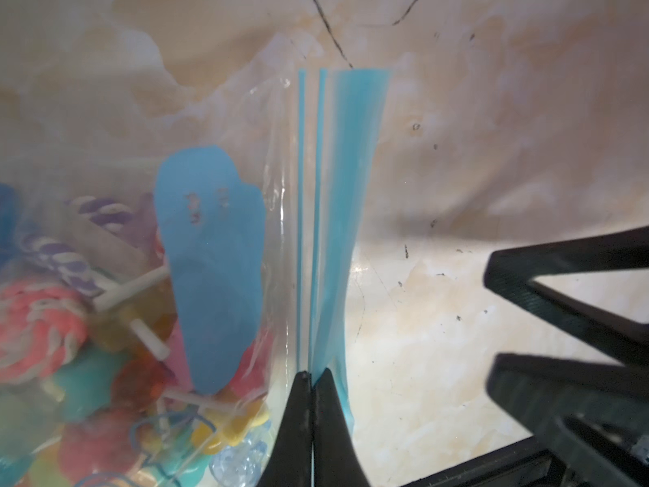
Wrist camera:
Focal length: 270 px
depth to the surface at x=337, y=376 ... 13cm.
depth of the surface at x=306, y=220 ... 10cm.
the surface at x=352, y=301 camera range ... 12cm.
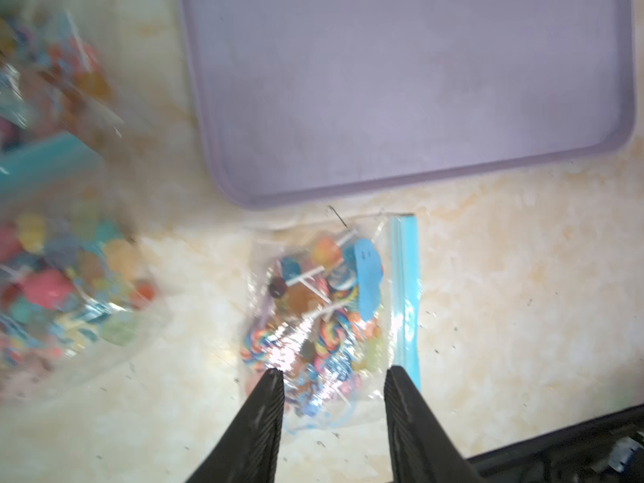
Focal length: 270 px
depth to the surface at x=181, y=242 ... 20cm.
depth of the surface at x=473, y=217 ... 23cm.
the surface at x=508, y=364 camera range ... 26cm.
